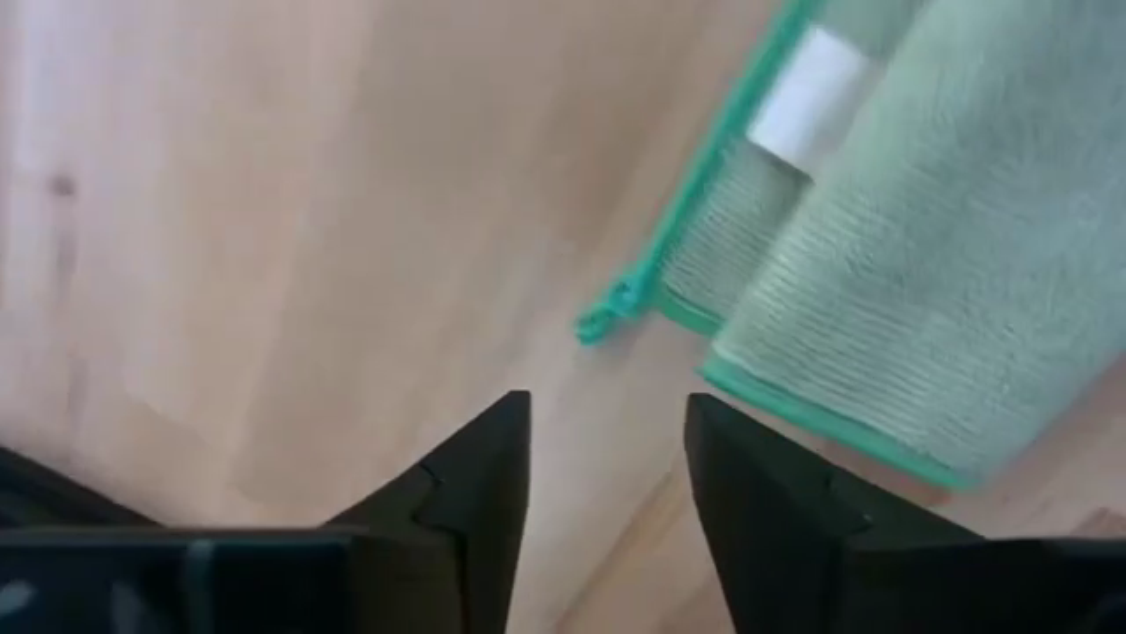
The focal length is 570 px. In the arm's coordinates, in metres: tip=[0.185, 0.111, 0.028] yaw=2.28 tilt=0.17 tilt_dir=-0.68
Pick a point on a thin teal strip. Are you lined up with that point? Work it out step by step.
Thin teal strip: at (627, 300)
Where the gripper would land: (635, 333)
Offset right in the picture ~ -0.002 m
Offset up in the picture ~ 0.010 m
Picture right, in the arm's axes = (cos(yaw), sin(yaw)) = (cos(2.28), sin(2.28)) = (-0.651, 0.759)
Picture up, in the arm's axes = (-sin(yaw), cos(yaw)) = (-0.759, -0.651)
Move = offset right * picture right + offset up * picture up = -0.002 * (-0.651, 0.759) + 0.010 * (-0.759, -0.651) = (-0.006, -0.008) m
Goal = tip + move = (0.185, 0.111) + (-0.006, -0.008) = (0.179, 0.103) m
Length of the move = sqrt((-0.006)**2 + (-0.008)**2) = 0.010 m
Lined up (within 0.02 m)? 0.010 < 0.02, so yes
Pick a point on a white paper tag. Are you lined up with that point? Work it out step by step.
White paper tag: at (827, 80)
Where the gripper would land: (635, 333)
Offset right in the picture ~ 0.039 m
Offset up in the picture ~ 0.061 m
Picture right, in the arm's axes = (cos(yaw), sin(yaw)) = (cos(2.28), sin(2.28)) = (-0.651, 0.759)
Picture up, in the arm's axes = (-sin(yaw), cos(yaw)) = (-0.759, -0.651)
Move = offset right * picture right + offset up * picture up = 0.039 * (-0.651, 0.759) + 0.061 * (-0.759, -0.651) = (-0.072, -0.010) m
Goal = tip + move = (0.185, 0.111) + (-0.072, -0.010) = (0.113, 0.101) m
Length of the move = sqrt((-0.072)**2 + (-0.010)**2) = 0.073 m
Lined up (within 0.02 m)? 0.073 >= 0.02, so no
